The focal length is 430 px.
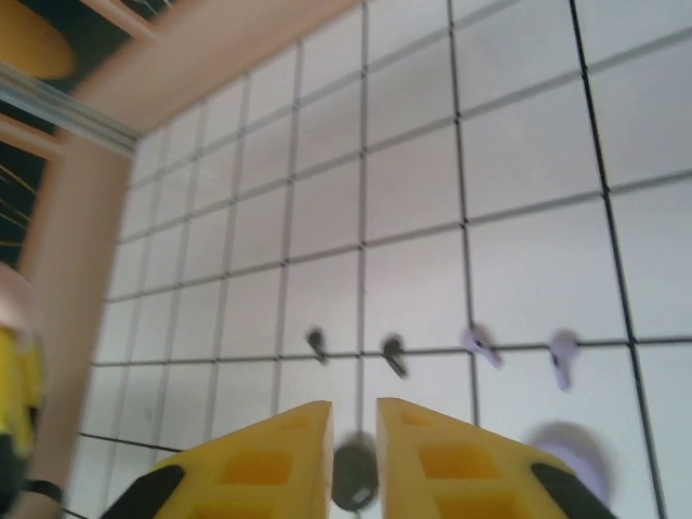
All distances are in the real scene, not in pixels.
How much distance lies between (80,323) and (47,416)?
0.148m

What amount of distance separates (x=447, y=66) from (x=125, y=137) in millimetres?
660

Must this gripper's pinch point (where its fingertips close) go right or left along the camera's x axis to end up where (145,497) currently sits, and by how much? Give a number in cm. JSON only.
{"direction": "left", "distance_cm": 2.9}

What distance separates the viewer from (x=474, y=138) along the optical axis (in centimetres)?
35.8

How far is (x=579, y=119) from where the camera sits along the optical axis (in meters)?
0.310

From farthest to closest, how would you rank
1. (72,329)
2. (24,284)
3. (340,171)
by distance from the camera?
(72,329), (340,171), (24,284)

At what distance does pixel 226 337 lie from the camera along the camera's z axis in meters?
0.484

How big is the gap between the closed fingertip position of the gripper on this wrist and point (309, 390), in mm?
313

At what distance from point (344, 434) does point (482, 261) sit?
0.183 metres

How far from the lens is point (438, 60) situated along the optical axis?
0.403 meters

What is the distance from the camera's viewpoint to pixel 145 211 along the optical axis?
2.259 feet

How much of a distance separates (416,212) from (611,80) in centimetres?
17.0

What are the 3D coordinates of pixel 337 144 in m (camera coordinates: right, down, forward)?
(-0.008, -0.128, 0.456)

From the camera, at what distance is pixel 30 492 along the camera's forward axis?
0.622 meters

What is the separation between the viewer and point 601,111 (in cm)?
30.1

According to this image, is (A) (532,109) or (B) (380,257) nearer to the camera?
(A) (532,109)

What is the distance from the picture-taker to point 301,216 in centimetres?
46.1

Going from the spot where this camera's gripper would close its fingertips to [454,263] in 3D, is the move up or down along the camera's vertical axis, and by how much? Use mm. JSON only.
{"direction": "up", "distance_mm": 35}

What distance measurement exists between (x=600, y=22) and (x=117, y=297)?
696 millimetres

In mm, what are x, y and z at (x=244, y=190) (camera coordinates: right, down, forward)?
(-126, -92, 536)

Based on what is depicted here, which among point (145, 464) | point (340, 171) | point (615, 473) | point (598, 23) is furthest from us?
point (145, 464)

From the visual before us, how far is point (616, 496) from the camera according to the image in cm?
24.1

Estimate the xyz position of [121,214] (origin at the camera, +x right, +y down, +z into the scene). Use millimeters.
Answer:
(-390, -86, 739)

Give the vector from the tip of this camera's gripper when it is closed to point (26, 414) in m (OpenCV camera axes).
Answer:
(-0.129, 0.026, 0.075)

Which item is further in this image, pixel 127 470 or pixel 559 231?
pixel 127 470

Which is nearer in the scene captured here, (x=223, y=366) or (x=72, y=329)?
(x=223, y=366)

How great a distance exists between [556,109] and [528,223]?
3.59 inches
